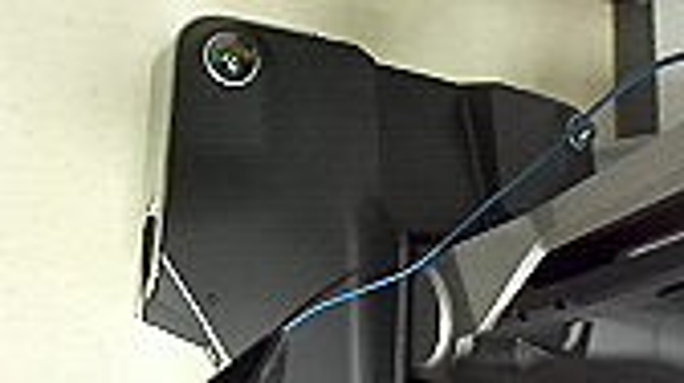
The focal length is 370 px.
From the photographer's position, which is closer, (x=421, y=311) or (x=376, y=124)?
(x=421, y=311)

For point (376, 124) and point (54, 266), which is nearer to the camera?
point (376, 124)

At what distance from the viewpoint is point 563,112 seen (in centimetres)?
59.4

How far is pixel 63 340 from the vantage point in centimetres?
54.3

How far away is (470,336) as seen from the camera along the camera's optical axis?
0.314 metres

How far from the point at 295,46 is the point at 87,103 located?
0.382 meters

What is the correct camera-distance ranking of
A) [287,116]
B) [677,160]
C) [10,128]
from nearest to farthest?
[677,160]
[287,116]
[10,128]

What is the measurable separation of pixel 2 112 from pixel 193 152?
0.403 m

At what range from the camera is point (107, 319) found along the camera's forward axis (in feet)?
1.850

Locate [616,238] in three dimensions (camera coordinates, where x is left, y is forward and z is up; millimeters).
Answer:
(-184, 247, -31)

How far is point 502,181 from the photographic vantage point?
1.685 feet

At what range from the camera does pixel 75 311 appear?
1.805 feet

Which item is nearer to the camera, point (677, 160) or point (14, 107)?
point (677, 160)

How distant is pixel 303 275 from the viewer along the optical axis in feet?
1.206

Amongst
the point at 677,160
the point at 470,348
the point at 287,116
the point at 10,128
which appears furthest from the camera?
the point at 10,128

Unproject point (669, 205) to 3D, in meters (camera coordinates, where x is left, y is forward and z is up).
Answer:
(-0.185, 0.208, -0.008)

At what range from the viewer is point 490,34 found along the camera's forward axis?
919mm

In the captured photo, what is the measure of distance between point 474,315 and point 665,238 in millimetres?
146

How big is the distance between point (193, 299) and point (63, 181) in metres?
0.383

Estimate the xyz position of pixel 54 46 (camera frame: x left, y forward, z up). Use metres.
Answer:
(0.437, 0.562, 0.221)

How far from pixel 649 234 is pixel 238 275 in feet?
1.037

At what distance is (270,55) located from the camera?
1.299 ft

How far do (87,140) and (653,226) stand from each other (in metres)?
0.684
